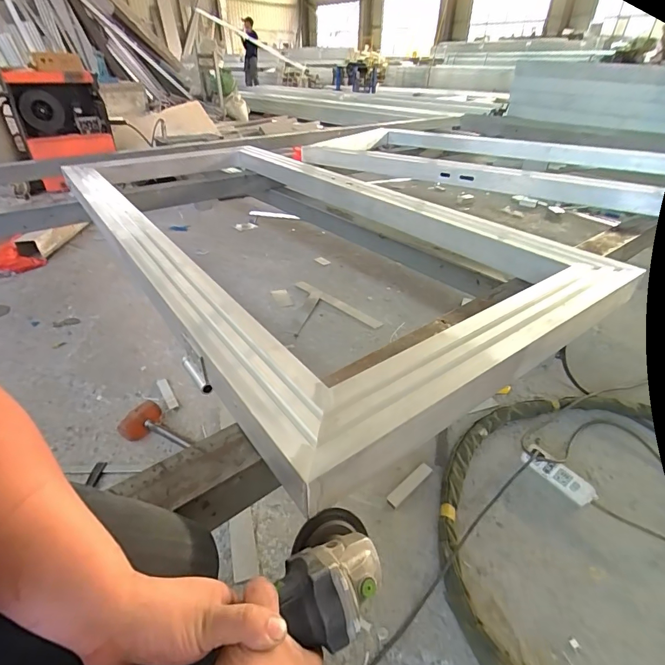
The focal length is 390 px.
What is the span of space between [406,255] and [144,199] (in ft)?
3.714

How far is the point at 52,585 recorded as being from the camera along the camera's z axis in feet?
0.850

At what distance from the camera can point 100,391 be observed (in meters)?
1.215

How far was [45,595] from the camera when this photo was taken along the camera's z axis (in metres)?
0.258

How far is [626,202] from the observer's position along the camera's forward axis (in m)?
1.408

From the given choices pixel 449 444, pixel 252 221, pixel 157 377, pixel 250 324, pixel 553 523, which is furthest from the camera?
pixel 252 221

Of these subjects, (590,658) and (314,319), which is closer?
(590,658)

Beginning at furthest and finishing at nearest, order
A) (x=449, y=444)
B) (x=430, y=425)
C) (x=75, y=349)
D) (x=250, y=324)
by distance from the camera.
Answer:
(x=75, y=349)
(x=449, y=444)
(x=250, y=324)
(x=430, y=425)

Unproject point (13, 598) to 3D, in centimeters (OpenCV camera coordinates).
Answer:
(-21.2, 17.7, 26.1)

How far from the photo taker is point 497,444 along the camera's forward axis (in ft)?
3.506

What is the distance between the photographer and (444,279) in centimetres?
130.8

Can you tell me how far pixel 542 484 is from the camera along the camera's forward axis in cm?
95.4

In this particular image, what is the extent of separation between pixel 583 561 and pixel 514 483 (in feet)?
0.632

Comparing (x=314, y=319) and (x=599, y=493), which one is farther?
(x=314, y=319)

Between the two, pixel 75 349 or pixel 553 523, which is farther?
pixel 75 349

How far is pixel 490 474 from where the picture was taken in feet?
3.295

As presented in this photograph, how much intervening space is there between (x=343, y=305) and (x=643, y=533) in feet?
3.813

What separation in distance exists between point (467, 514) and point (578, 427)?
18.23 inches

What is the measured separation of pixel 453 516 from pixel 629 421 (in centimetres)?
66.5

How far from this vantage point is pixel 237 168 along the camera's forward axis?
5.773ft

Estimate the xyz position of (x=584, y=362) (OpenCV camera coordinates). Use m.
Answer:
(0.880, 0.105, 1.375)

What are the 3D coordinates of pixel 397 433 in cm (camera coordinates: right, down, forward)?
(7.6, 12.0, 46.6)

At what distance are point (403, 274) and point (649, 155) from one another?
1468 millimetres
